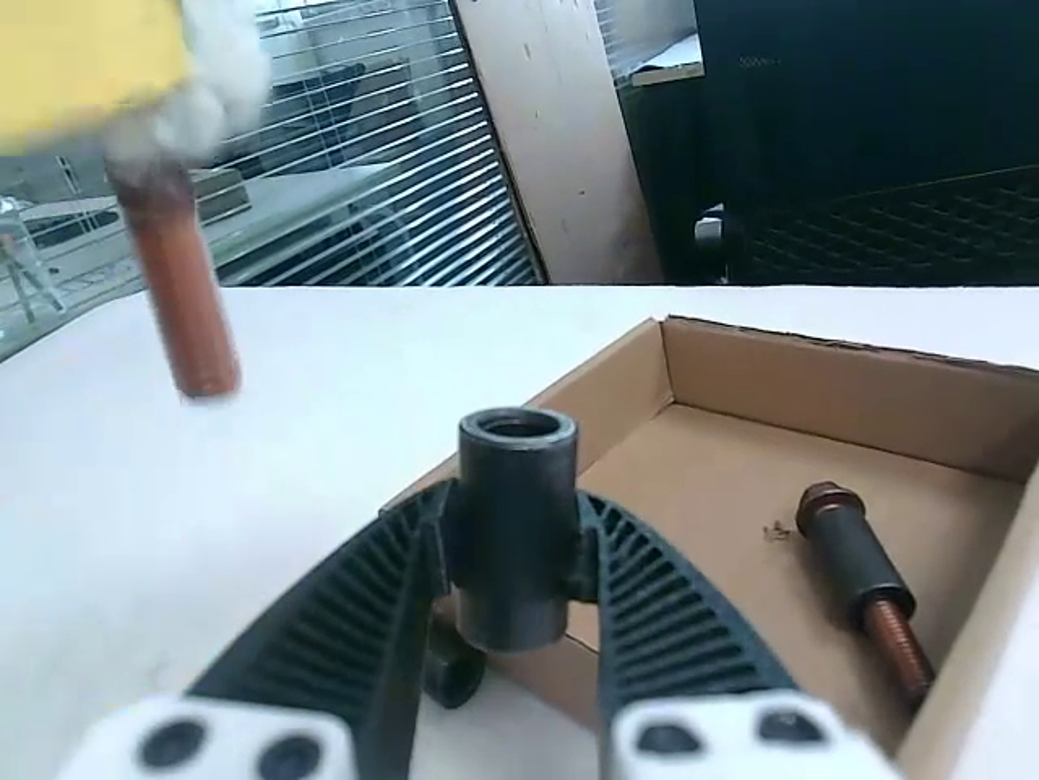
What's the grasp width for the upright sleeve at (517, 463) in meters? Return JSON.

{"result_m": 0.021}

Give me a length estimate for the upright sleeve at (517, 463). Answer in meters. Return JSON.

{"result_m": 0.039}

